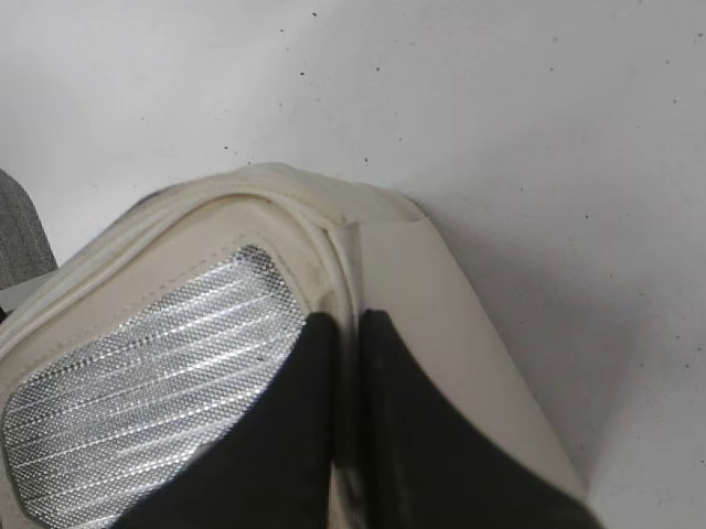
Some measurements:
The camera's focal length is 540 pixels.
the surface at (x=33, y=173) depth from viewpoint ... 13 inches
the surface at (x=670, y=205) distance to camera ... 8 inches
camera depth of the surface at (x=408, y=447) ... 3 inches
